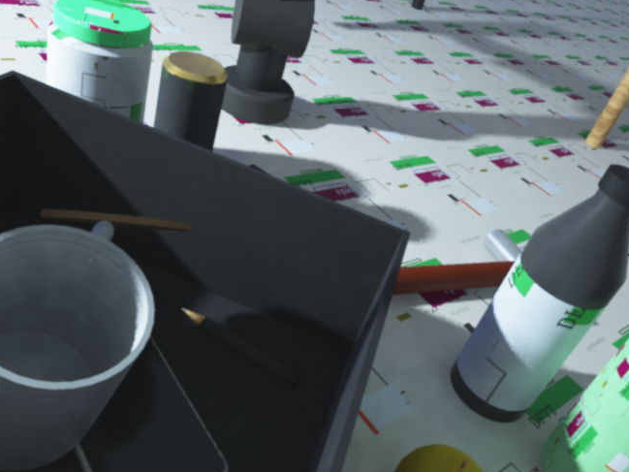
Question: Along the optical axis, what's the offset from the coaster located at (115, 219) to pixel (525, 286) in centimetres?
Answer: By about 7.1 centimeters.

Question: Along the viewing direction, how far away is the mug located at (38, 332) in centimetres?
Answer: Around 35.9 centimeters.

Question: How far does pixel (616, 286) sit from the bottle located at (550, 299) in centimetres?
Answer: I'd say 4.2 centimeters.

